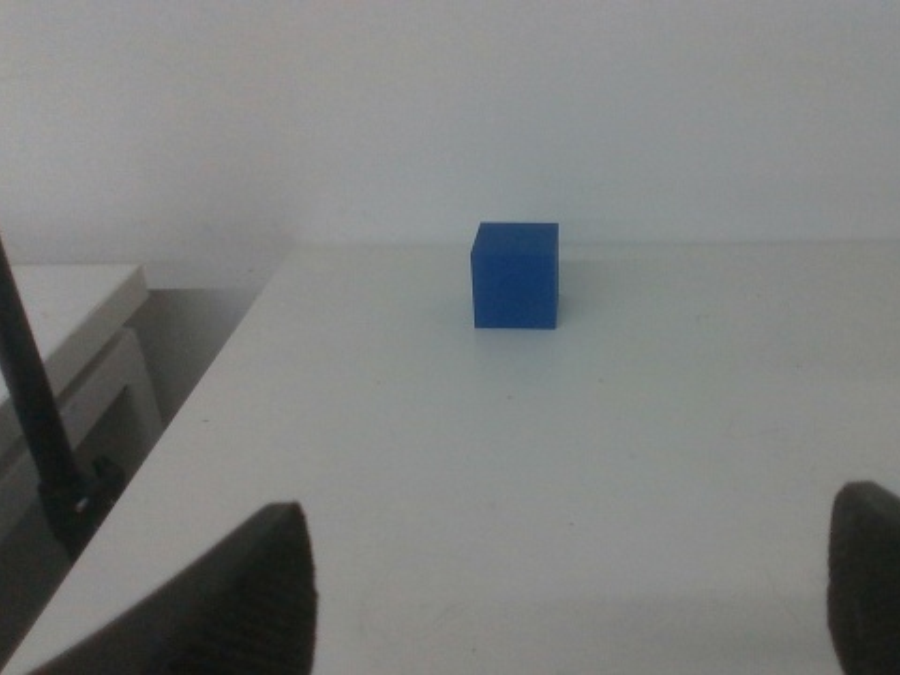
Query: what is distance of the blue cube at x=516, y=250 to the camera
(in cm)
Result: 50.8 cm
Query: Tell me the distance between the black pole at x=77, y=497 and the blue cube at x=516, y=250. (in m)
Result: 0.277 m
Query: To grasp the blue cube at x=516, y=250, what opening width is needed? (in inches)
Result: 2.0 in
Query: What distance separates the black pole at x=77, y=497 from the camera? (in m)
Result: 0.462 m
